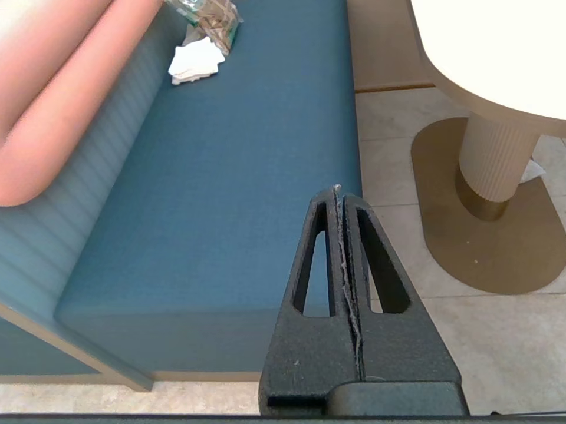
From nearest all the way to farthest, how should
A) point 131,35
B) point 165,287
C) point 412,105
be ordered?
1. point 165,287
2. point 131,35
3. point 412,105

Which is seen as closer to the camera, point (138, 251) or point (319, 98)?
point (138, 251)

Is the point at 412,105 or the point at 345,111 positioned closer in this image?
the point at 345,111

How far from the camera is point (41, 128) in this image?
0.619 metres

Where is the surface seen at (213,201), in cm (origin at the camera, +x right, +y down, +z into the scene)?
(-13.1, -2.1, 73.4)

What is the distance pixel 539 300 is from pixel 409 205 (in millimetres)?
425

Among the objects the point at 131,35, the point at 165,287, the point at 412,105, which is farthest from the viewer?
the point at 412,105

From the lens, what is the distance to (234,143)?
2.743ft

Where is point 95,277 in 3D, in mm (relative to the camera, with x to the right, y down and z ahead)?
(-323, 112, 668)

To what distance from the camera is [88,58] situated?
718 millimetres

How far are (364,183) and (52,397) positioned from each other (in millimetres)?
1048

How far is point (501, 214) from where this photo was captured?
1.075 meters

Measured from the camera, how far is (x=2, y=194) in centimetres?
57.5

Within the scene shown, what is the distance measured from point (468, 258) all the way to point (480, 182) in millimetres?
210

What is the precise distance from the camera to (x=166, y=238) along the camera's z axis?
69.2cm

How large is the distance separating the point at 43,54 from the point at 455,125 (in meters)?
1.224

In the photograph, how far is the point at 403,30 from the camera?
137.8 cm

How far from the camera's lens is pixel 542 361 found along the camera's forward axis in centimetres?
82.7

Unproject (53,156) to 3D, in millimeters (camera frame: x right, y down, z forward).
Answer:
(-373, -90, 638)

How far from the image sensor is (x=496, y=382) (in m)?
0.819

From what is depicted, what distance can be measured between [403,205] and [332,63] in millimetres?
469

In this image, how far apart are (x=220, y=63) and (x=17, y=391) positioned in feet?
3.344

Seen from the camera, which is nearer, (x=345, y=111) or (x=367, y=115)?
(x=345, y=111)
